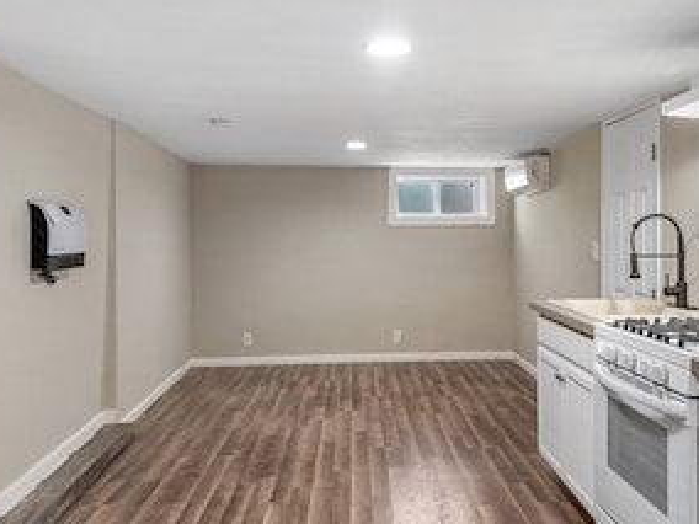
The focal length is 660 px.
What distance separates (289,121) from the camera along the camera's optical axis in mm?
4609

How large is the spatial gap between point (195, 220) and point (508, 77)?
4.70 metres

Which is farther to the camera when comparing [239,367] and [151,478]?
[239,367]

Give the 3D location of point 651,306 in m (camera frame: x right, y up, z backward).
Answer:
(1.70, -0.25, -3.68)

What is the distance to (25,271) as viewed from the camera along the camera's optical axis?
11.2ft

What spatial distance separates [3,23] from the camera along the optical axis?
253 centimetres

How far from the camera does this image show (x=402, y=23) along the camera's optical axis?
8.15 ft

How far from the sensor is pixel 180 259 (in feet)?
22.4

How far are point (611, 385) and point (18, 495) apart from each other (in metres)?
2.83

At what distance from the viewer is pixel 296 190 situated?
7.39 m

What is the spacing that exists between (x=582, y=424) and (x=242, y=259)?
4.88m

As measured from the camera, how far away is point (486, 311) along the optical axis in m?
7.50

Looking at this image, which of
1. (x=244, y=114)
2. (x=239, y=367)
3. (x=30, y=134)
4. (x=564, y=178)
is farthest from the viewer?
(x=239, y=367)

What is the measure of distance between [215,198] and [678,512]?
5.97m

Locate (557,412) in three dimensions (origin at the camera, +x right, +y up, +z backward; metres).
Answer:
(1.12, -0.81, -3.52)

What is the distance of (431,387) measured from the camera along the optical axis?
6156mm

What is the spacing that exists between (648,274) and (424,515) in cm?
208

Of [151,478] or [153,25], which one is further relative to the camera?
[151,478]

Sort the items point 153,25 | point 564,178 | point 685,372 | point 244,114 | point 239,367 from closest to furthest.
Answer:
point 685,372
point 153,25
point 244,114
point 564,178
point 239,367

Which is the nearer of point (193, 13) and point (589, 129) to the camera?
point (193, 13)

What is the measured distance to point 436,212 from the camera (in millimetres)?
7567

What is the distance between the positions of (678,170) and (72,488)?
369cm

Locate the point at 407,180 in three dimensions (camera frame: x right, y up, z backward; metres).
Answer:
(0.67, 0.93, -7.55)
